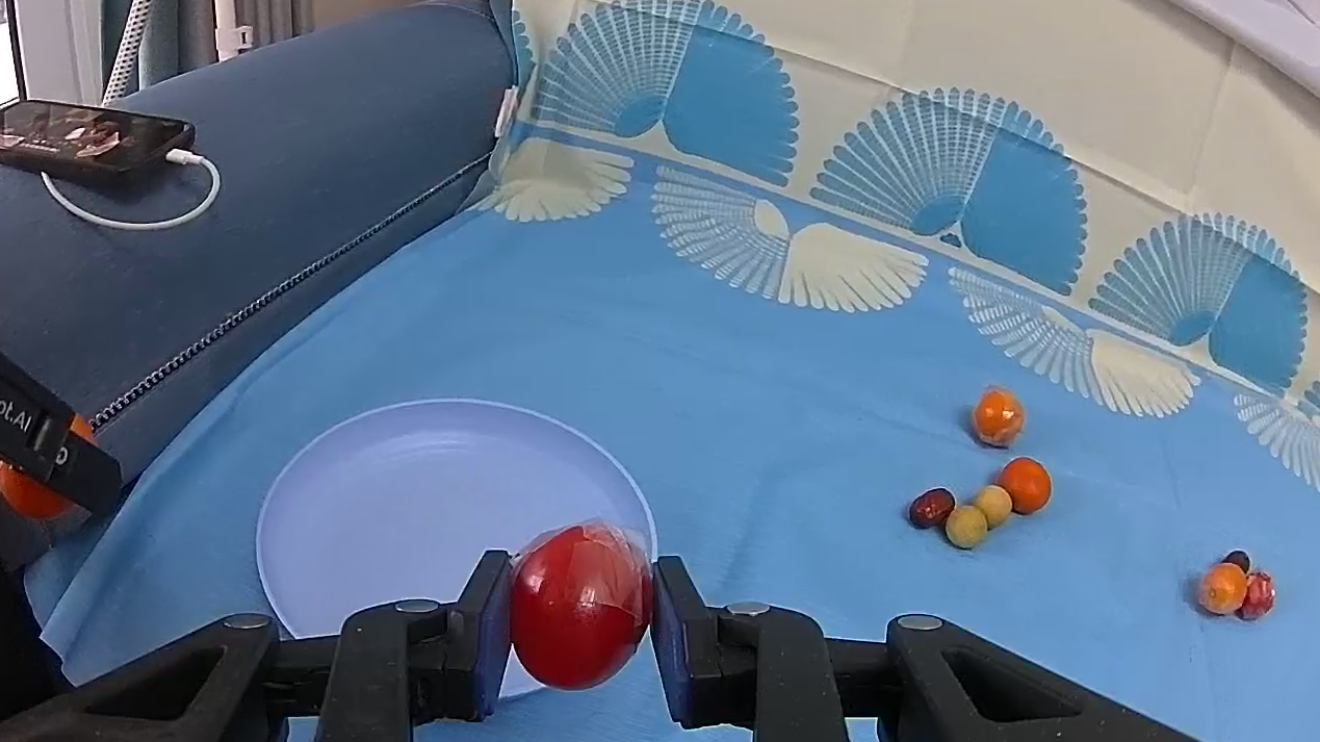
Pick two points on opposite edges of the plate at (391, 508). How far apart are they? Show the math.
Actual size: about 19.4 cm
Opposite edges: (256, 544), (615, 460)
Size in pixels = sqrt((615 - 256)^2 + (544 - 460)^2) = 369 px
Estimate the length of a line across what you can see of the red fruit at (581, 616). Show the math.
Actual size: about 2.8 cm
Opposite edges: (581, 525), (581, 688)
Size in pixels = 688 - 525 = 163 px
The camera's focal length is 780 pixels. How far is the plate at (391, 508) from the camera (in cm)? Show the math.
Depth = focal length * actual size / size in pixels = 780 * 19.4 / 369 = 41.0 cm
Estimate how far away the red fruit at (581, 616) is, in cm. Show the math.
Depth = focal length * actual size / size in pixels = 780 * 2.8 / 163 = 13.4 cm
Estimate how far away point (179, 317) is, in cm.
41.8
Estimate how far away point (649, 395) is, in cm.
51.5
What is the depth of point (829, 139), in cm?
68.1
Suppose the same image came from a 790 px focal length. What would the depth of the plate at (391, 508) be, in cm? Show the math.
Depth = focal length * actual size / size in pixels = 790 * 19.4 / 369 = 41.5 cm
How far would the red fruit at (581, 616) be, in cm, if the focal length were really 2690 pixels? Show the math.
Depth = focal length * actual size / size in pixels = 2690 * 2.8 / 163 = 46.2 cm
